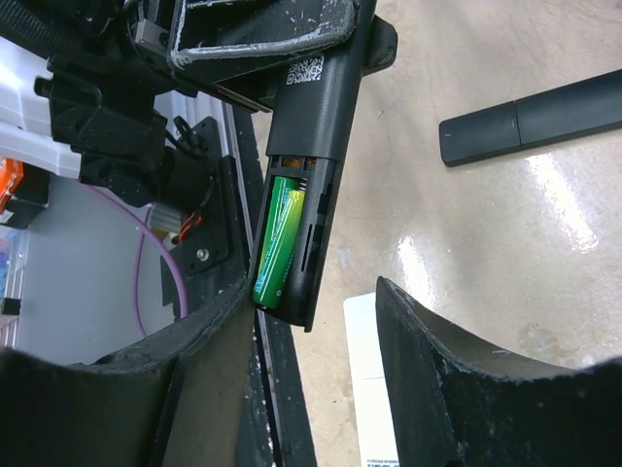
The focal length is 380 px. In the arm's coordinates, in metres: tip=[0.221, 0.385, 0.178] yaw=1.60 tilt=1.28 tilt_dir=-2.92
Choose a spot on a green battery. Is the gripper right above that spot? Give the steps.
Green battery: pixel (275, 269)
Spot straight below the gripper: (315, 285)
Gap right in the image ≈ -0.005 m
Gap up in the image ≈ 0.002 m
Image right, in the arm's axes = (cos(yaw), sin(yaw)) = (cos(1.60), sin(1.60)) = (-0.029, 1.000)
Image up, in the arm's axes = (-sin(yaw), cos(yaw)) = (-1.000, -0.029)
Move = gap right × image right + gap up × image up = -0.005 × (-0.029, 1.000) + 0.002 × (-1.000, -0.029) = (-0.002, -0.005) m
Target = tip + move = (0.221, 0.385) + (-0.002, -0.005) = (0.219, 0.380) m
Distance to move = √((-0.002)² + (-0.005)²) = 0.005 m
Lined up (within 0.02 m)? 0.005 < 0.02, so yes
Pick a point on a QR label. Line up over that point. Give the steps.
QR label: pixel (307, 70)
Spot straight below the gripper: (315, 285)
Gap right in the image ≈ 0.018 m, after correcting for the viewing angle (in raw pixels, the point is left of the landing spot)
Gap up in the image ≈ 0.070 m
Image right, in the arm's axes = (cos(yaw), sin(yaw)) = (cos(1.60), sin(1.60)) = (-0.029, 1.000)
Image up, in the arm's axes = (-sin(yaw), cos(yaw)) = (-1.000, -0.029)
Move = gap right × image right + gap up × image up = 0.018 × (-0.029, 1.000) + 0.070 × (-1.000, -0.029) = (-0.071, 0.016) m
Target = tip + move = (0.221, 0.385) + (-0.071, 0.016) = (0.150, 0.401) m
Distance to move = √((-0.071)² + 0.016²) = 0.073 m
Lined up before the move (within 0.02 m)? 0.073 ≥ 0.02, so no
